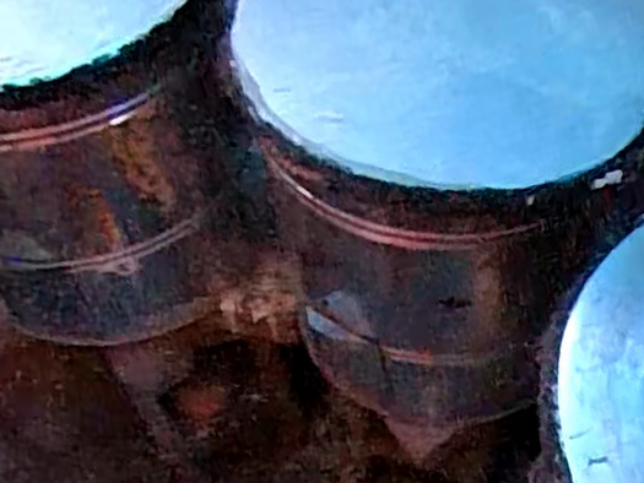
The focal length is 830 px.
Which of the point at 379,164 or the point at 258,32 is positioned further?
the point at 258,32

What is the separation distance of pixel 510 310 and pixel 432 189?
0.633 ft

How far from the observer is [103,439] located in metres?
1.24

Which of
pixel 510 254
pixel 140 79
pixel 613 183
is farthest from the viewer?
pixel 140 79

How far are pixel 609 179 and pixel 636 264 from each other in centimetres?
9.5

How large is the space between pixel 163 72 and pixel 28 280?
1.334ft

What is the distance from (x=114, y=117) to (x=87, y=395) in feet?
1.66

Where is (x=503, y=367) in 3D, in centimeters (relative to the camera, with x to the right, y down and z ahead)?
(18.5, 12.8, 83.0)

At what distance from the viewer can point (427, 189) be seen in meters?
0.63

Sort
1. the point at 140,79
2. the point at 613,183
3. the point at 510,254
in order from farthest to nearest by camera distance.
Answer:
the point at 140,79 > the point at 510,254 > the point at 613,183

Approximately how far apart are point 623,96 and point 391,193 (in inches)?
8.31

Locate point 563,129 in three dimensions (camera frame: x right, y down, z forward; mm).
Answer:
(191, -89, 644)

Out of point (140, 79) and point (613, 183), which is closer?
point (613, 183)

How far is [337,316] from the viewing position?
2.749ft

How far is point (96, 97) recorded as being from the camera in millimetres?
814

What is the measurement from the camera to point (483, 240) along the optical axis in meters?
0.68

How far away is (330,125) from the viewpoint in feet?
2.18

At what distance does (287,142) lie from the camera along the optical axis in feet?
2.24

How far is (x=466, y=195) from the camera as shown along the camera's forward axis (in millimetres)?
624

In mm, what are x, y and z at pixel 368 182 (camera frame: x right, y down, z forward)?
(37, -44, 638)

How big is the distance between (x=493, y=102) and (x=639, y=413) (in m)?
0.28

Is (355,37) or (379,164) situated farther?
(355,37)

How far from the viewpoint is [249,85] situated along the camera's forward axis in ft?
2.31
